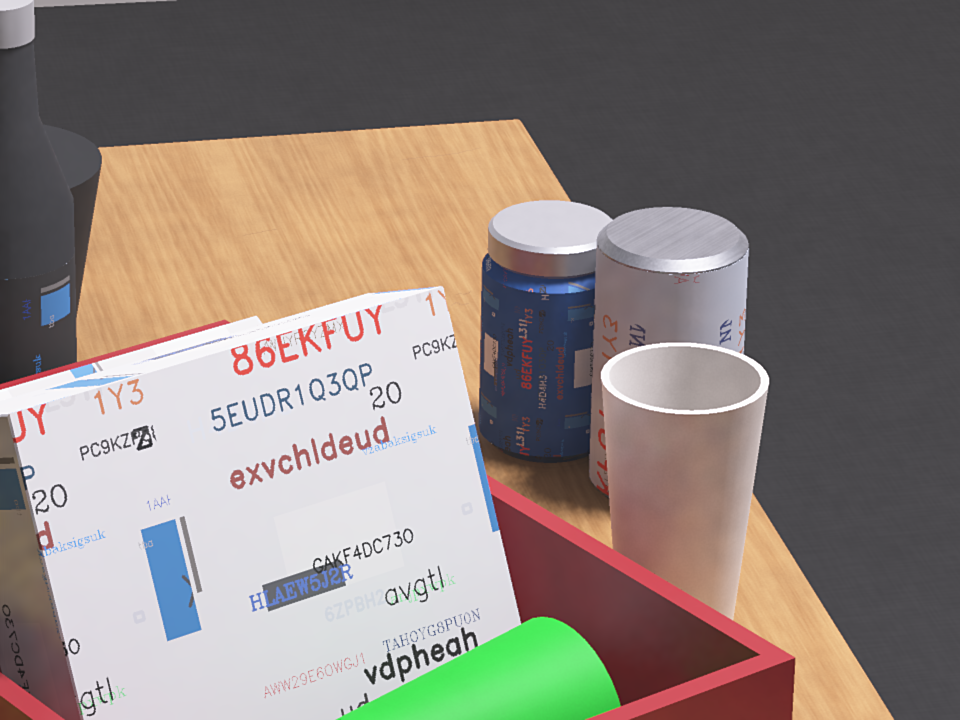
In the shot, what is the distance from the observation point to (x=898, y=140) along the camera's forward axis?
4.306 metres

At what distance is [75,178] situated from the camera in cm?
210.2

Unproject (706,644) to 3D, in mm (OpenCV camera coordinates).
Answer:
(87, 110, 1750)

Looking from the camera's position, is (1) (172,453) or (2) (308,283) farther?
(2) (308,283)

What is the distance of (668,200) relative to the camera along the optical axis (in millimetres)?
4163

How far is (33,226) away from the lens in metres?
1.924

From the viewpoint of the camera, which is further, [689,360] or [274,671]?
[689,360]

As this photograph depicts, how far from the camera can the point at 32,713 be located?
5.486 ft

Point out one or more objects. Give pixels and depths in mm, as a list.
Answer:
- cup (683, 462): 1834 mm

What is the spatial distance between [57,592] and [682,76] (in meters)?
2.804

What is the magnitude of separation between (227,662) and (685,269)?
0.321m

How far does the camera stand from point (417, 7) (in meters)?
4.608

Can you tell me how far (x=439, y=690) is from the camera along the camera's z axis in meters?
1.701

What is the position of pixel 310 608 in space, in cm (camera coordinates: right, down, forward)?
(-6.5, 9.6, 175.3)

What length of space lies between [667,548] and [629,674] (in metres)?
0.077

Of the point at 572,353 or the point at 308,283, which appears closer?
the point at 572,353

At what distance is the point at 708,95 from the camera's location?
440.2 centimetres

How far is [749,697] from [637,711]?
5.4 cm
